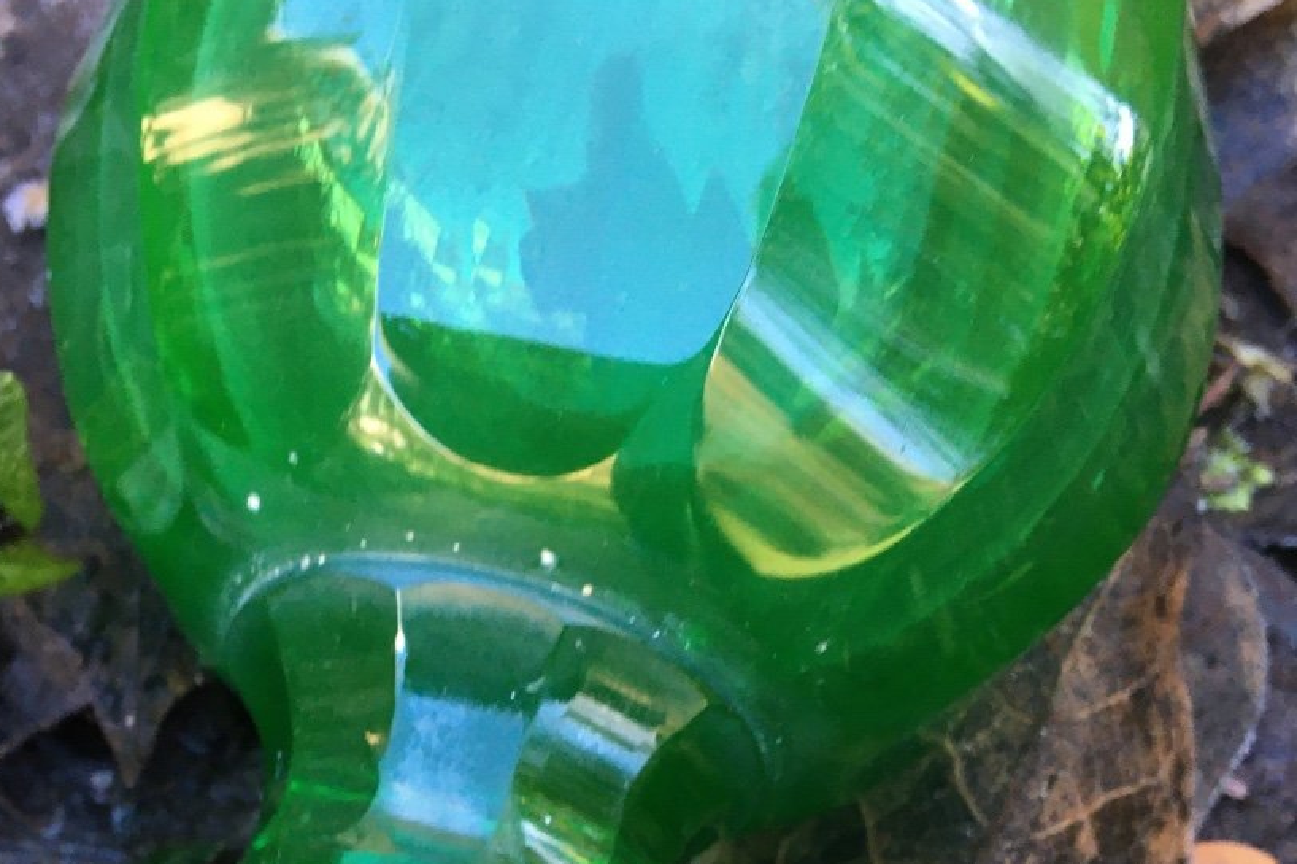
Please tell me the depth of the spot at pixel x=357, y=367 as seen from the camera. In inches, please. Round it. Approximately 9 inches
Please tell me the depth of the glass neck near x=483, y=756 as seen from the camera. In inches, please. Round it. Approximately 9 inches
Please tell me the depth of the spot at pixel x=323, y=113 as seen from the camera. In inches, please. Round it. Approximately 9 inches
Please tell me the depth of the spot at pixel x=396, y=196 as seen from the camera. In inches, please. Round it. Approximately 9 inches
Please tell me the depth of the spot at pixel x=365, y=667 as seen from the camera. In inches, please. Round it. Approximately 9 inches
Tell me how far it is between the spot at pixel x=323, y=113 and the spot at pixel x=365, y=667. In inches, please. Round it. Approximately 2 inches
